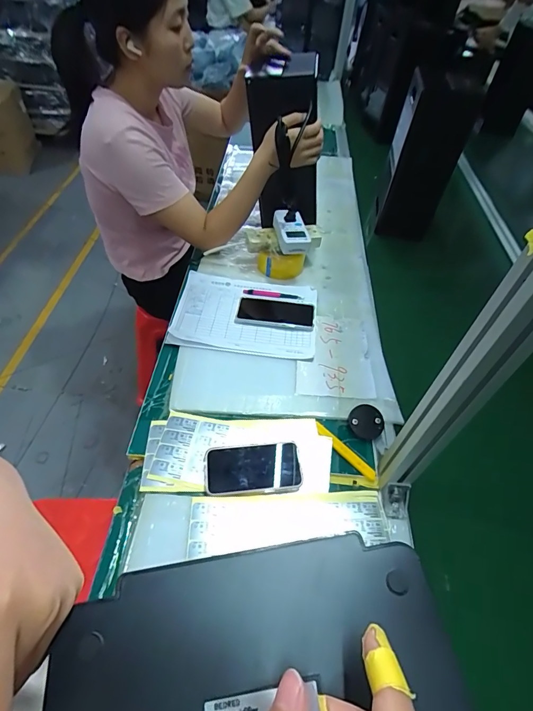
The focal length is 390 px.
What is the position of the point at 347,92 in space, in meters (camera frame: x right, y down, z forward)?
(0.419, -1.360, 2.024)

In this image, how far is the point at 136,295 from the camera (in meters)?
1.188

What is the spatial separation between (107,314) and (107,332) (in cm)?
16.3

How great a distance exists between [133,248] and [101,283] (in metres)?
1.030

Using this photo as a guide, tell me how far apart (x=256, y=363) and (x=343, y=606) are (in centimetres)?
56.2

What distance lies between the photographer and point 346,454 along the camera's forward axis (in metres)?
0.632

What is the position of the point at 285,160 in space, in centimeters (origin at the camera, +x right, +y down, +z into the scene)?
(3.8, -38.8, 77.5)

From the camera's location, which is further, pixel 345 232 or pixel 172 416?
pixel 345 232

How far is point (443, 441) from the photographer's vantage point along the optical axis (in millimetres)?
495

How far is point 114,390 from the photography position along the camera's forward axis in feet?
5.162

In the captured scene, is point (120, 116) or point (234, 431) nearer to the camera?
point (234, 431)

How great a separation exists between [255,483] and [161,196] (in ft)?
2.050

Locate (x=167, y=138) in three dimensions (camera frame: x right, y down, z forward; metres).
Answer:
(-0.240, -0.526, 0.945)

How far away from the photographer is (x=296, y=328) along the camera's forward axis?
0.803 meters

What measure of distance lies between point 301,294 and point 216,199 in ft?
1.860

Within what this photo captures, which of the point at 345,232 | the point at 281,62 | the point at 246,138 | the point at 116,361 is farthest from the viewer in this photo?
the point at 116,361

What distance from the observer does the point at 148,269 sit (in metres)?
1.092

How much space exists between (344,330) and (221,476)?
39.6cm

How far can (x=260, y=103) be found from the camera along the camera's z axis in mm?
778

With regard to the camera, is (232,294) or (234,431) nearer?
(234,431)

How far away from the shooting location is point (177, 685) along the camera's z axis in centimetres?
18.2

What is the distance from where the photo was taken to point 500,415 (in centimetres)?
70.8

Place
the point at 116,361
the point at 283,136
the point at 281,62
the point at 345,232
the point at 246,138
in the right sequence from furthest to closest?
the point at 116,361 > the point at 246,138 > the point at 345,232 > the point at 281,62 > the point at 283,136
